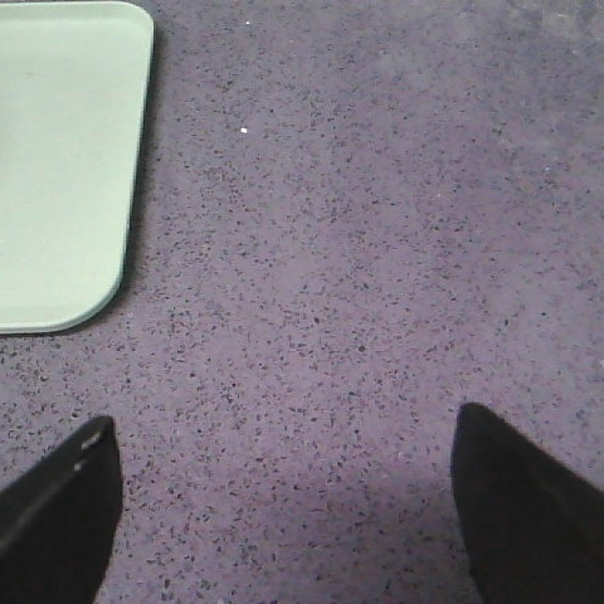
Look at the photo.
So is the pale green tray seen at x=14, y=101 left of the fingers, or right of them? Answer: Left.
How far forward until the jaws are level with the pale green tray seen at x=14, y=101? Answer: 31.9 centimeters.
